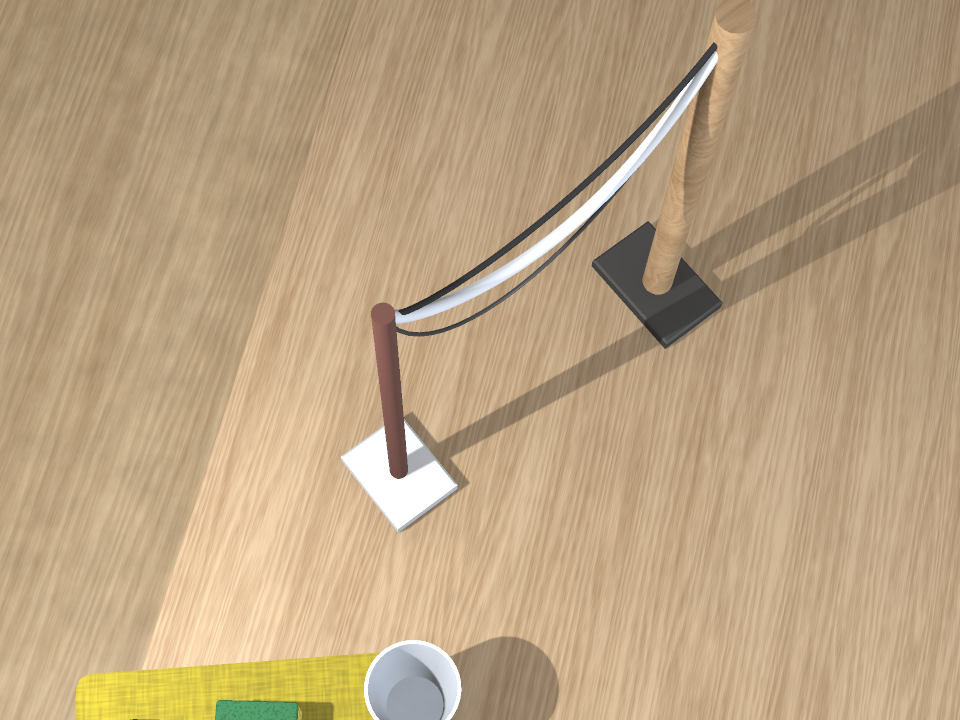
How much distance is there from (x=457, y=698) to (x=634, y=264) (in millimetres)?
440

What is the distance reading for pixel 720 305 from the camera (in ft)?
4.662

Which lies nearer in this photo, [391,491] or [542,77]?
[391,491]

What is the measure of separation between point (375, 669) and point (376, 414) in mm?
252

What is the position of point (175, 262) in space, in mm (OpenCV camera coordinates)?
(-450, -144, 2312)

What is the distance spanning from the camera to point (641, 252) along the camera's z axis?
143.3 centimetres

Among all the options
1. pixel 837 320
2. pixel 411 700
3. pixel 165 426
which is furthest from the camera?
pixel 165 426

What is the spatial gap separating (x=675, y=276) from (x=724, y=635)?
32.7 cm

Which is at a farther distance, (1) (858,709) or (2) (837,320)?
(2) (837,320)

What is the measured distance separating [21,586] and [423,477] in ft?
3.250

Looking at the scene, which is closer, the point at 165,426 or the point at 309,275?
the point at 309,275

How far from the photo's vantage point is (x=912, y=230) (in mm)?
1463

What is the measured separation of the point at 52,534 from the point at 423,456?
97.8 cm

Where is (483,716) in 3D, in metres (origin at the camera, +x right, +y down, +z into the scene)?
(0.003, 0.294, 1.292)

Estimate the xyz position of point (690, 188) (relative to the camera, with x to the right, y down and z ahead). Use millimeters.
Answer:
(165, -134, 1228)

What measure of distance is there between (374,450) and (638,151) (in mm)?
389

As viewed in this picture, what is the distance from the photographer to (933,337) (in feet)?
4.670

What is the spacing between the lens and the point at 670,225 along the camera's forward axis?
1.292 metres

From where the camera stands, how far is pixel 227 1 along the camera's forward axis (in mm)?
2481

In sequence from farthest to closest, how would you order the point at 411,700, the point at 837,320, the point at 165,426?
1. the point at 165,426
2. the point at 837,320
3. the point at 411,700

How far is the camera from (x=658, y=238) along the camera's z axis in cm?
132.7

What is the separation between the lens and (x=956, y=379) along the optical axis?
4.622ft

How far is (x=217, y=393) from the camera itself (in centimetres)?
223.8
